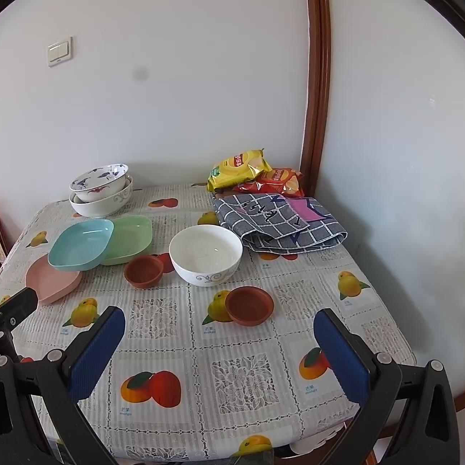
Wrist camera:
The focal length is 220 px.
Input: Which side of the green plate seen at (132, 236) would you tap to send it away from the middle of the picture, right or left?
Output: Right
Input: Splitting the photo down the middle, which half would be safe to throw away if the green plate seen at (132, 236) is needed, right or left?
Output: Right
